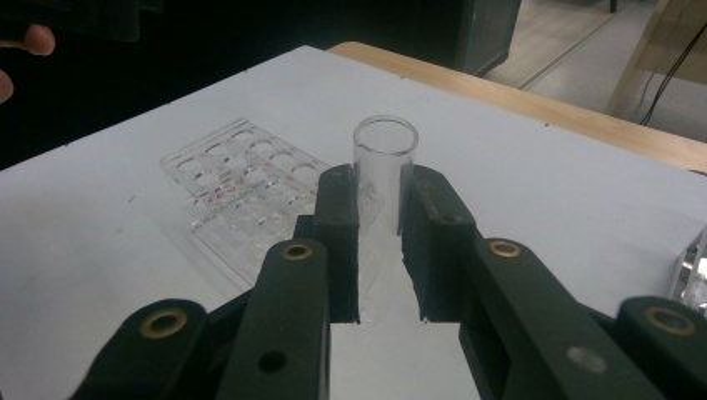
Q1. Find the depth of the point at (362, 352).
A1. 9.0 in

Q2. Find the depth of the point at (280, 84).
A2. 19.9 in

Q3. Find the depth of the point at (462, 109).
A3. 17.3 in

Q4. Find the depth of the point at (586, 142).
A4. 14.9 in

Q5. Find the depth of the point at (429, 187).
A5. 3.3 in

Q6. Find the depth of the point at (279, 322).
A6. 2.1 in

